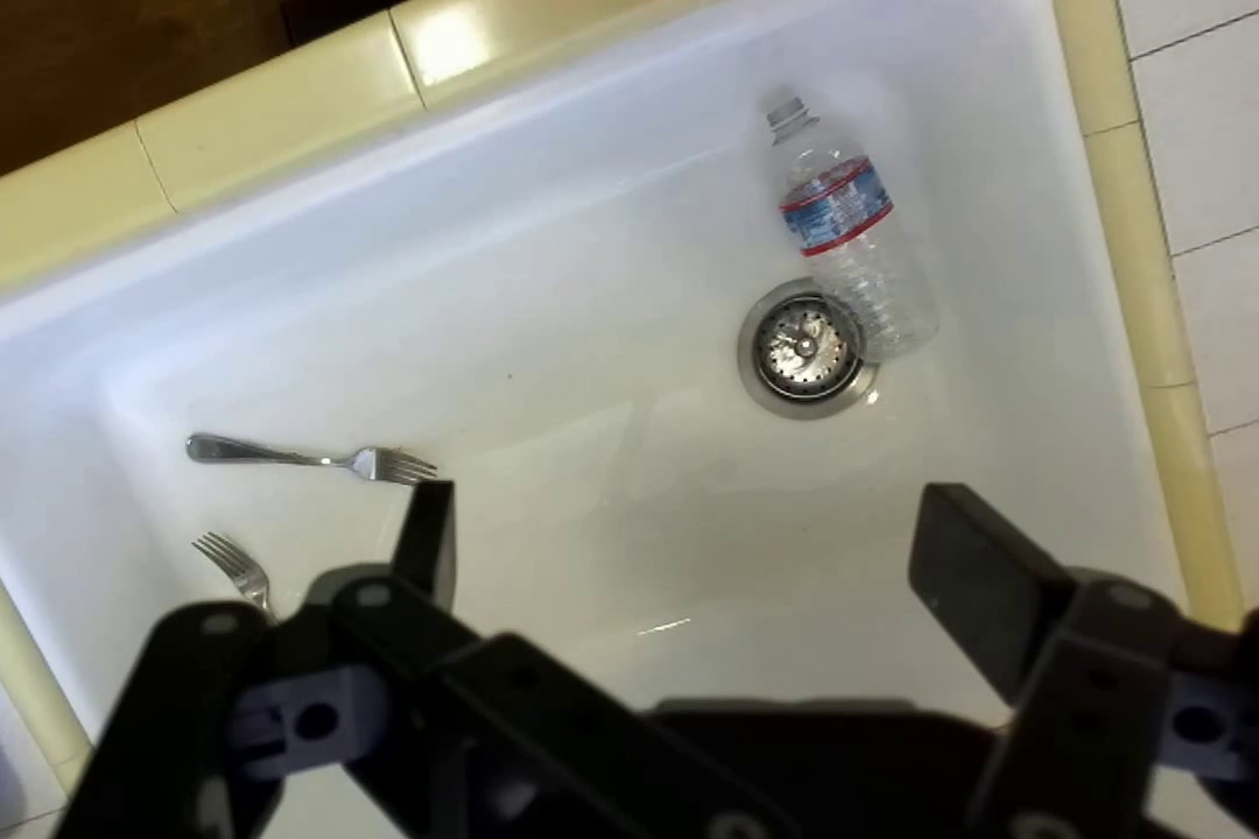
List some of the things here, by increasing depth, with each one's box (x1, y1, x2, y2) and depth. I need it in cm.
clear plastic bottle: [767, 91, 938, 362]; 58.9 cm
metal sink strainer: [738, 279, 877, 420]; 67.2 cm
metal fork: [187, 433, 437, 485]; 70.1 cm
metal fork: [192, 531, 275, 623]; 73.3 cm

